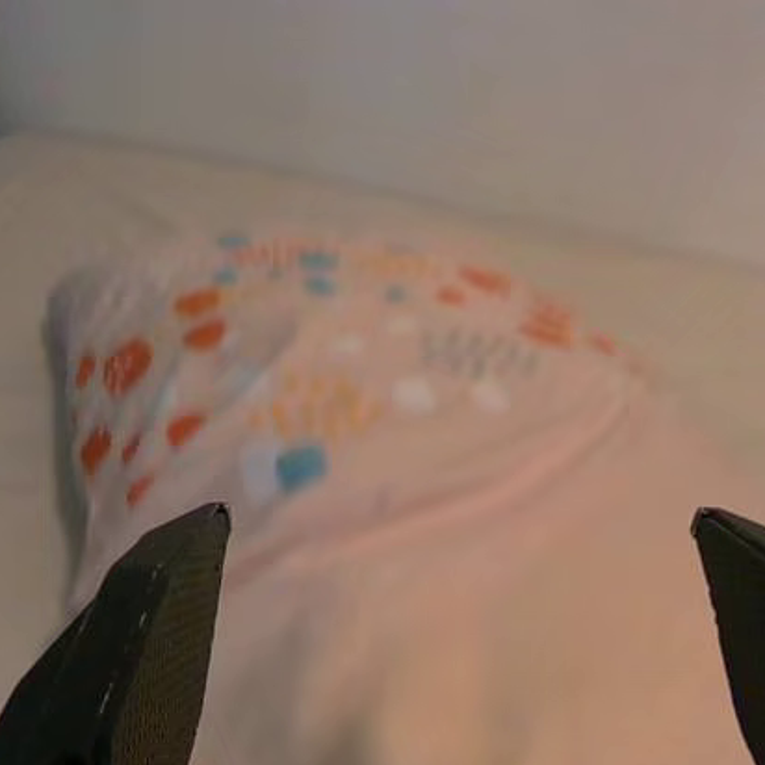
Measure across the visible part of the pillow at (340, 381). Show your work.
True span ≈ 32.6 cm
Edges: (72, 431), (602, 334)
Span in pixels = √((602 - 72)² + (431 - 334)²) = 539 px
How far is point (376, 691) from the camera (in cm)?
22.7
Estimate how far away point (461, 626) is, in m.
0.251
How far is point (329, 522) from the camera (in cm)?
27.6
